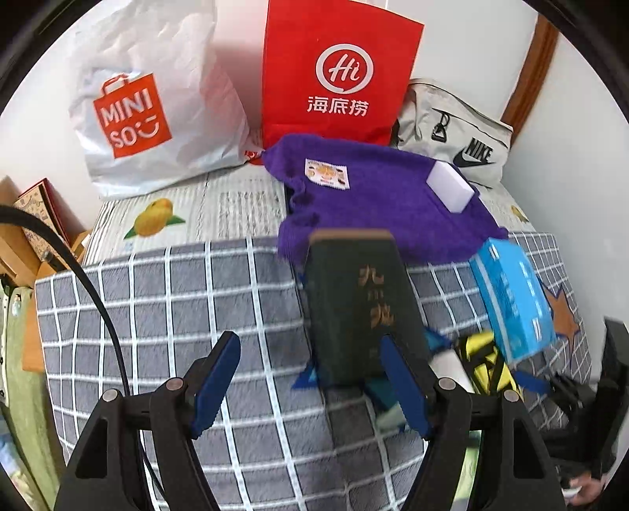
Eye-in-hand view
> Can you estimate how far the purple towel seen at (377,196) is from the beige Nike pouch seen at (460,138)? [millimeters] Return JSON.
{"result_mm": 246}
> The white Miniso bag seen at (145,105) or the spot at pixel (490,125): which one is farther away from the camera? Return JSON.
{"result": "spot at pixel (490,125)"}
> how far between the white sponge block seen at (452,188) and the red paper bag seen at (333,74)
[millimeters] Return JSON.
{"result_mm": 253}
